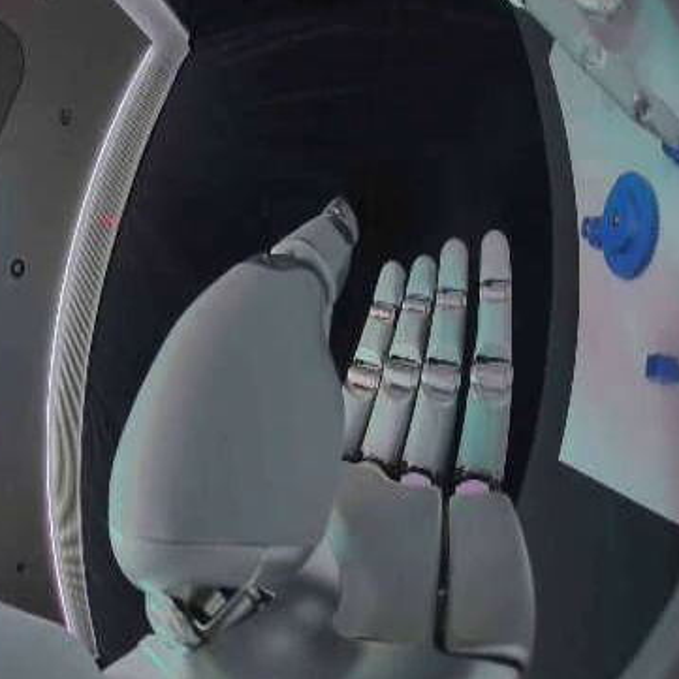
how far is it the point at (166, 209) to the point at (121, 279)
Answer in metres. About 0.355 m, straight-line.
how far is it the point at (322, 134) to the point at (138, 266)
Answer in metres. About 0.820 m, straight-line.
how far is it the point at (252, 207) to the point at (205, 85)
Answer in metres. About 0.755 m, straight-line.
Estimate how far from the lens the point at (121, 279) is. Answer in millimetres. Its depth is about 836 mm.
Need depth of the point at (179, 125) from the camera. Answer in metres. The depth is 0.839 m.
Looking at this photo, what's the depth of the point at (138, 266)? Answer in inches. I'd say 31.5 in.
